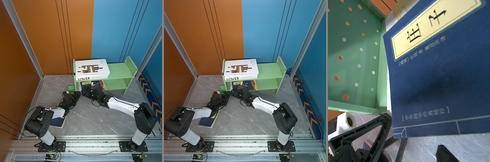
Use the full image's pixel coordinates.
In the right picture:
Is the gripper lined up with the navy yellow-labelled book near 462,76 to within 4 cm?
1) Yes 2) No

2

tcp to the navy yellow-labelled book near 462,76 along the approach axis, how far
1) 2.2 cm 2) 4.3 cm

1

